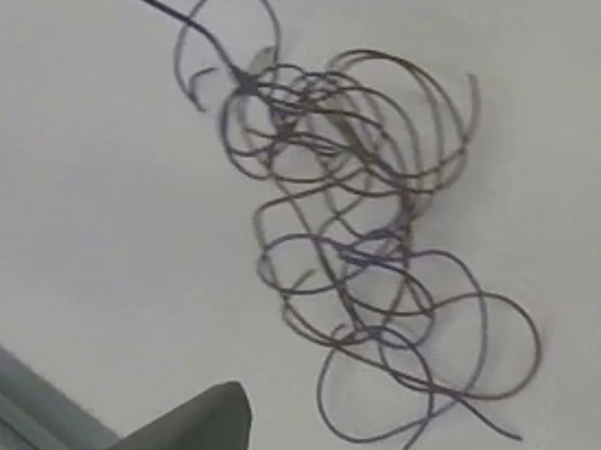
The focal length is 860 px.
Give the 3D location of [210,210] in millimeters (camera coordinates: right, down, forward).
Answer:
(-43, -7, 440)

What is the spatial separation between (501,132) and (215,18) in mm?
184

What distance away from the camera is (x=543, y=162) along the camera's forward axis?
0.363 meters

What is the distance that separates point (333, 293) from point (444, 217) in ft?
0.203

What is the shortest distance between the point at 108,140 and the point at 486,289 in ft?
0.776

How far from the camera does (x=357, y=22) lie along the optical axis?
0.439 meters

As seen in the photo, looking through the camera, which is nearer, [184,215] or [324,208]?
[324,208]

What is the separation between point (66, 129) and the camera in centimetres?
50.8

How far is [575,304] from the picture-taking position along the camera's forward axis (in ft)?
1.094

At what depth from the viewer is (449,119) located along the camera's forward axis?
1.293 ft

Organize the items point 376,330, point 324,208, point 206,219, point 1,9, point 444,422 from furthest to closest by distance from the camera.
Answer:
point 1,9 → point 206,219 → point 324,208 → point 376,330 → point 444,422

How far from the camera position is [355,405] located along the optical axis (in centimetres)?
36.5

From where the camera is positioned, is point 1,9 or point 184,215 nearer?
point 184,215

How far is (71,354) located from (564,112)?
0.273 m

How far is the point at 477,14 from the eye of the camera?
40.7 cm

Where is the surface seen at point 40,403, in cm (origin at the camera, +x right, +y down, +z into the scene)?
(-13.0, 9.1, 45.0)

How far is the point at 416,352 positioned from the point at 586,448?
0.278 feet

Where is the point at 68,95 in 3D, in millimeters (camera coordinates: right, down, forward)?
(-128, -73, 518)

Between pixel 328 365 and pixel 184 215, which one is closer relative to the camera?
pixel 328 365

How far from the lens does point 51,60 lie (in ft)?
1.755

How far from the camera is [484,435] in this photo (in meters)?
0.333

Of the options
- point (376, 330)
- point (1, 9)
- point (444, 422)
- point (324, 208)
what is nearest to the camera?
point (444, 422)

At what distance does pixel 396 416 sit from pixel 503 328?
0.194ft
